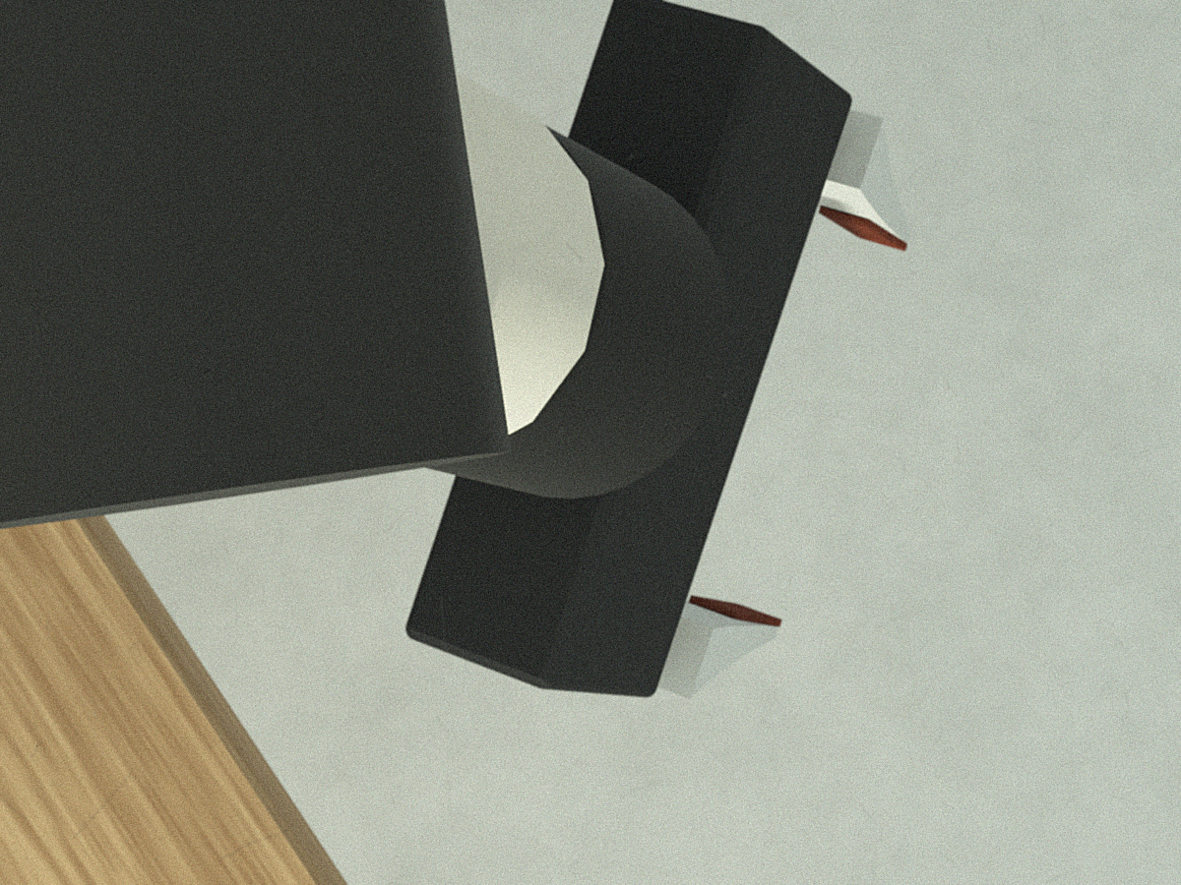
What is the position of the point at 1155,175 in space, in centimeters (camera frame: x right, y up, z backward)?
(30.8, 14.5, -148.8)

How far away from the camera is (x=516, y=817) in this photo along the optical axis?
1483 millimetres

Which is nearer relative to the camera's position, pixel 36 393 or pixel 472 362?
pixel 36 393

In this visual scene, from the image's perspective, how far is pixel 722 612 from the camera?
53.2 centimetres

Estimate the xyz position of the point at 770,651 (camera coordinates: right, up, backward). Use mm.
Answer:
(97, -114, -1484)

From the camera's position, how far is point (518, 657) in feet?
1.443

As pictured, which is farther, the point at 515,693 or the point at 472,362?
the point at 515,693

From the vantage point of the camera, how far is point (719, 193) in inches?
17.27

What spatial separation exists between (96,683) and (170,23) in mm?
380

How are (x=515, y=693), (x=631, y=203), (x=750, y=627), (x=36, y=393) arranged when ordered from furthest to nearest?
(x=515, y=693) → (x=750, y=627) → (x=631, y=203) → (x=36, y=393)

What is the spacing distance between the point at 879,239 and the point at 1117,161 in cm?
97.5

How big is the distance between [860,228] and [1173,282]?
0.987 metres

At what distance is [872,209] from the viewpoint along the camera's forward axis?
1.678 feet

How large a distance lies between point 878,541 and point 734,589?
82 millimetres

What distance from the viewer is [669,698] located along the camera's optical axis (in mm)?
1484

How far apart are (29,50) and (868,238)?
0.285m

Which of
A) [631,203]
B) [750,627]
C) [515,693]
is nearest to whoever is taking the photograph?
[631,203]

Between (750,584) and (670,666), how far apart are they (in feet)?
3.284

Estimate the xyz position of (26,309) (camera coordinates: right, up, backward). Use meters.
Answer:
(-0.060, 0.014, -0.293)

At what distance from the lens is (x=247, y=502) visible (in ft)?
4.873

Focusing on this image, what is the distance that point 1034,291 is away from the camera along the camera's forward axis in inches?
58.54

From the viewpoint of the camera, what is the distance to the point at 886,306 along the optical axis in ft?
4.878
